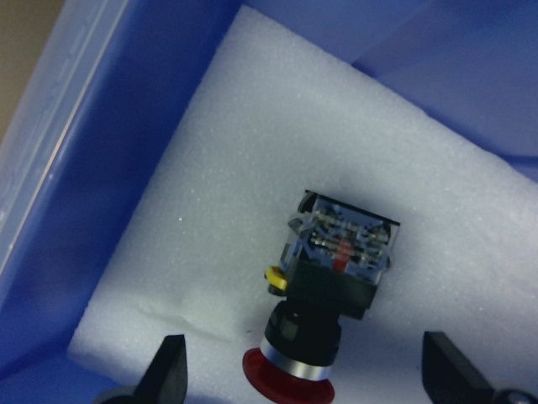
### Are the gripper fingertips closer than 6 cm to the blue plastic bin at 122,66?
no

